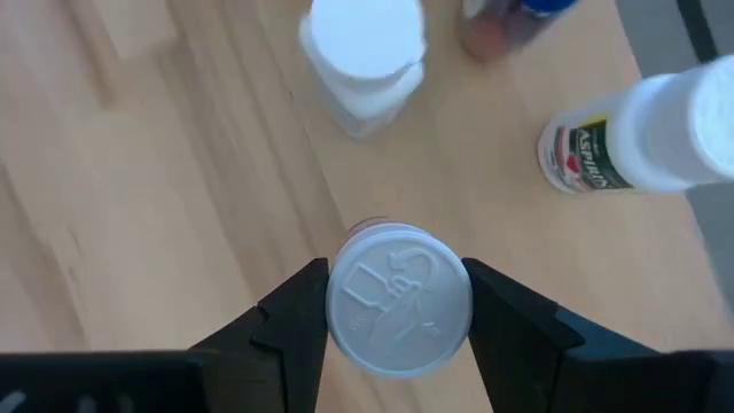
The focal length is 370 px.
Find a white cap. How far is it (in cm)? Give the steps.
Location: (398, 294)
Opposite edges: (399, 224), (399, 378)
Size in pixels = 378 − 224 = 154 px
Actual size ≈ 3.9 cm
Depth = focal length × actual size / size in pixels = 370 × 3.9 / 154 = 9.4 cm
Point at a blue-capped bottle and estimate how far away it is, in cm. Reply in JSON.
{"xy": [502, 23], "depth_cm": 17.3}
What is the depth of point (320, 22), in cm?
12.7
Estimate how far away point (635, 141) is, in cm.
15.1
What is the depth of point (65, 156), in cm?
24.2
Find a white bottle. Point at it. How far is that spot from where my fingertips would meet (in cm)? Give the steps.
Where the fingertips would meet: pixel (401, 271), depth ≈ 10.9 cm
White bottle: pixel (646, 142), depth ≈ 14.7 cm
Ahead = object depth − fingertip depth = 14.7 − 10.9 = 3.8 cm
Right of the fingertips ≈ 10.2 cm
Down from the fingertips ≈ -4.5 cm
Distance = √(ahead² + right² + down²) = √(3.8² + 10.2² + (-4.5)²) = 11.8 cm
